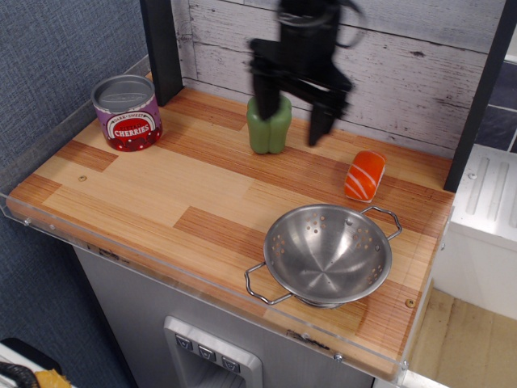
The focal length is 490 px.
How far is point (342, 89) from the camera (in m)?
0.377
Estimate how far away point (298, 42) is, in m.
0.368
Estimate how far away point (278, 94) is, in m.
0.450
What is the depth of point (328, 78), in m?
0.386
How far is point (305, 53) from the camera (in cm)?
37.2
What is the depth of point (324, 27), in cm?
37.3
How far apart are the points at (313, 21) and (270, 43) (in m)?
0.070
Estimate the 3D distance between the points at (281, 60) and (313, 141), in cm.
7.5
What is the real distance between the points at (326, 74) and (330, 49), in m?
0.026
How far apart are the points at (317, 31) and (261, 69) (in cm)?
6.7
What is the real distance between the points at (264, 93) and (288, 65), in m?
0.047
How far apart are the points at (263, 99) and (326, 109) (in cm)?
6.9
